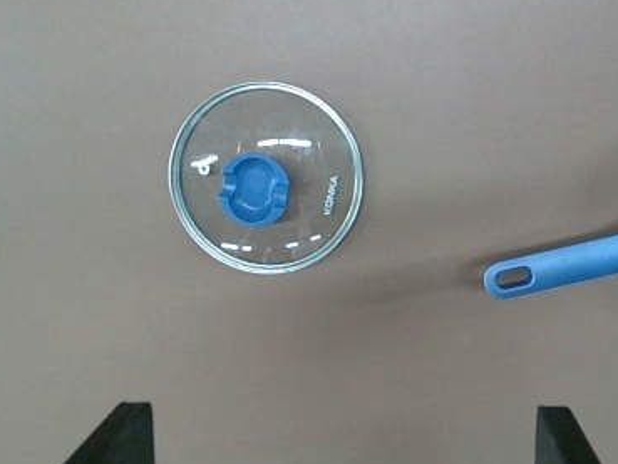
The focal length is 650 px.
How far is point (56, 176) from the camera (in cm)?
58.4
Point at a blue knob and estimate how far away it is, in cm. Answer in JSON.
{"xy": [255, 190], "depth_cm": 53.1}
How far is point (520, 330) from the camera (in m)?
0.597
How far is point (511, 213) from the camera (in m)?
0.580
